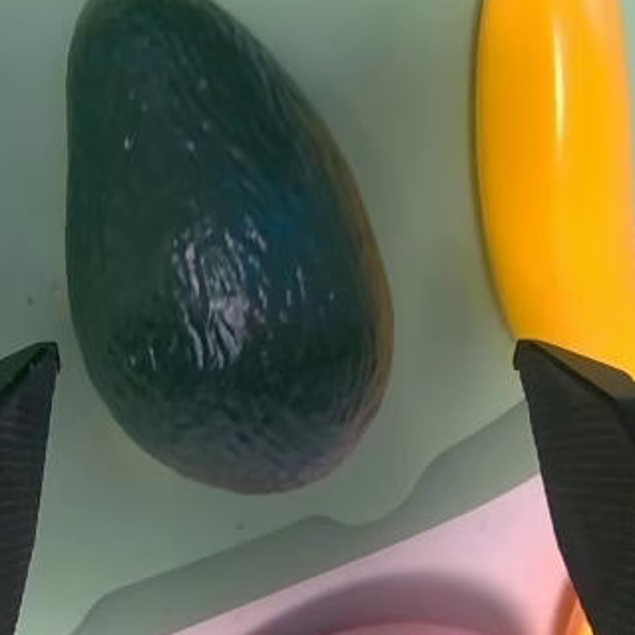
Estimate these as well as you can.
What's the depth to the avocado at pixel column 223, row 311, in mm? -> 128 mm
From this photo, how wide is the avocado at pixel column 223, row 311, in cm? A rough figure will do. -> 6 cm
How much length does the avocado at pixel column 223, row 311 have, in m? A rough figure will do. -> 0.09 m
